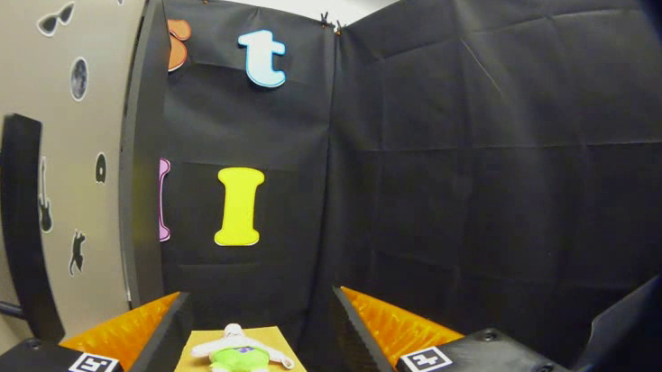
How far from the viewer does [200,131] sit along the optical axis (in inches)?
33.09

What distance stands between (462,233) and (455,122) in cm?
33.6

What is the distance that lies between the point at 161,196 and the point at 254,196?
1.030ft

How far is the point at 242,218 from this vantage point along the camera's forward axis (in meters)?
0.94

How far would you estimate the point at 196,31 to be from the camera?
0.79 m

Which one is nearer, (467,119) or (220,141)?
(467,119)

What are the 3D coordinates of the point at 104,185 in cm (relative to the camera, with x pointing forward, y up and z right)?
(26.3, -0.4, -26.2)

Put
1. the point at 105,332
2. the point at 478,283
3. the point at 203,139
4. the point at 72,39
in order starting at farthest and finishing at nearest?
the point at 203,139 → the point at 478,283 → the point at 72,39 → the point at 105,332

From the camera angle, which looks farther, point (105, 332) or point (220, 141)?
point (220, 141)

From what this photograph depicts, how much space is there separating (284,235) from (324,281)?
270 mm

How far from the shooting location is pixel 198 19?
0.79m

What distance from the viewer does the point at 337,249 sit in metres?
1.07

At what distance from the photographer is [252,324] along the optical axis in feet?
3.26

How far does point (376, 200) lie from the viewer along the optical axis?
37.52 inches

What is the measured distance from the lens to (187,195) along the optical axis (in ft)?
2.74

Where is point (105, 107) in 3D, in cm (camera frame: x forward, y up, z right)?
(24.3, 10.0, -25.1)

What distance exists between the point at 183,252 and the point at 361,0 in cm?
153.3

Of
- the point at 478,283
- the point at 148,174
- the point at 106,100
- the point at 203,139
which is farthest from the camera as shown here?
the point at 203,139

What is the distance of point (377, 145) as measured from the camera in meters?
0.96

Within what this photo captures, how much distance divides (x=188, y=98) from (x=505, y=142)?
937 millimetres

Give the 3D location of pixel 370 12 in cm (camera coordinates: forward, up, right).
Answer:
(123.3, 98.1, 26.2)

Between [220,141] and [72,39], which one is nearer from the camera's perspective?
[72,39]

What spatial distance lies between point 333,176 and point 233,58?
61.8 centimetres
